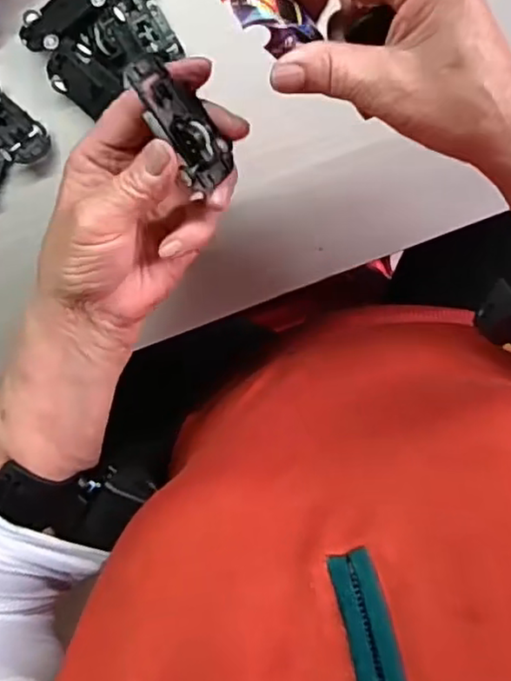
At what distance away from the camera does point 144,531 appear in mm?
287

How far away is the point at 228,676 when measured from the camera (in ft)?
0.73

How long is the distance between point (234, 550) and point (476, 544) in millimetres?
91

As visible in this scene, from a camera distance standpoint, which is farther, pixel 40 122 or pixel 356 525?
pixel 40 122

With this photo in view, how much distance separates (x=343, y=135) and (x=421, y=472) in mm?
218

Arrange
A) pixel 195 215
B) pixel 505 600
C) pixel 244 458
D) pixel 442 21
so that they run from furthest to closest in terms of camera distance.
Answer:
pixel 195 215, pixel 244 458, pixel 442 21, pixel 505 600

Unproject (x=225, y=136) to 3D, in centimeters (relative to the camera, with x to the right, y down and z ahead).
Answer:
(-1.4, -9.7, 29.6)

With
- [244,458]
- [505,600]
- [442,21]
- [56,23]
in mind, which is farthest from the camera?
[56,23]

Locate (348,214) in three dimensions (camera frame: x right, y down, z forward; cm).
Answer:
(6.0, -8.1, 39.5)

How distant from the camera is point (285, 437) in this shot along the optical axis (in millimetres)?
300

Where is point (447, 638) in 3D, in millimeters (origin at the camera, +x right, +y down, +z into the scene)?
(63, 97, 209)

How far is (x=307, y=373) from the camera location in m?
0.37

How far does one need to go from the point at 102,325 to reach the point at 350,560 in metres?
0.17

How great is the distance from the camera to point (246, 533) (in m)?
0.26

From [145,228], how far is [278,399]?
4.51 inches

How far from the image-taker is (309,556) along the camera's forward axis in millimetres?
243

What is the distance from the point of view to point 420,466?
0.26 meters

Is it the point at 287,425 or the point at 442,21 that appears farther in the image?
the point at 287,425

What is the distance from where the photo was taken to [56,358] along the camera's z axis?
33.3cm

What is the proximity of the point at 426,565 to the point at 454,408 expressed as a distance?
7.6 cm

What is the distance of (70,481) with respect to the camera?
1.203 ft

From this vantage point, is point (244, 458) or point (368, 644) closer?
point (368, 644)
